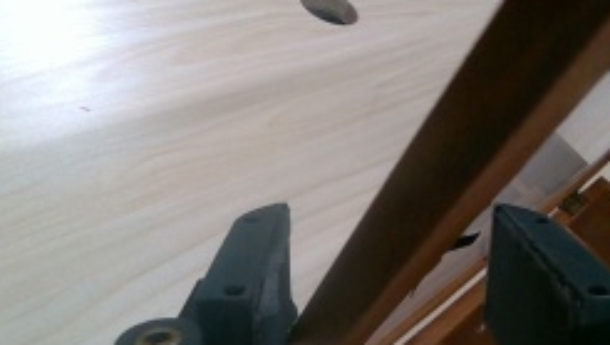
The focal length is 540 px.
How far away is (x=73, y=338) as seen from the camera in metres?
0.207

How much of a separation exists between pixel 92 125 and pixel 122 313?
0.110 m

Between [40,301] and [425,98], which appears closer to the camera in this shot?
[40,301]

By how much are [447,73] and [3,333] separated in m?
0.352

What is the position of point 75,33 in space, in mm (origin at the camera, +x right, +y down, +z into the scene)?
(-133, -81, 329)

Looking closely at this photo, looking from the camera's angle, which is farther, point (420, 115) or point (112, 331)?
point (420, 115)

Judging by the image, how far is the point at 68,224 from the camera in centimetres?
24.1

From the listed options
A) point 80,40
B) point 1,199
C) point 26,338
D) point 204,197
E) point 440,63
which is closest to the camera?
point 26,338

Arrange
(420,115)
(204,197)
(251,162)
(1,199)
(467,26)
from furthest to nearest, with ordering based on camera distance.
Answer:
(467,26)
(420,115)
(251,162)
(204,197)
(1,199)

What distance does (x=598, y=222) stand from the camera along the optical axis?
30.0 cm

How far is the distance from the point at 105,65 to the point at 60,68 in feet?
0.077

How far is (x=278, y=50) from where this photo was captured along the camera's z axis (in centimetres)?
38.0

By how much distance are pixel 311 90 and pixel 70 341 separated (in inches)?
8.50

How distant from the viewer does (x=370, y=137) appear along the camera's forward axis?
0.346 m

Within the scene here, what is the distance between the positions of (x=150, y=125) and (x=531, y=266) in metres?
0.253

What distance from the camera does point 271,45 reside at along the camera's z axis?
382 mm

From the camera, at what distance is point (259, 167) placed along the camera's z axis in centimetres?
29.9

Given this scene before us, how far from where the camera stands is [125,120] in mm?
293

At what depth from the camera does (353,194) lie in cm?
30.7

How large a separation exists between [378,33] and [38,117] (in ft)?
0.870

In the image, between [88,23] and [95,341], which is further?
[88,23]

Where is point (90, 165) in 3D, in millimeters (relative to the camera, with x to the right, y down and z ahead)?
(-103, -3, 267)

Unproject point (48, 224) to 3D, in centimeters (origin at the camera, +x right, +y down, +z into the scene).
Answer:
(-11.0, 2.3, 23.8)
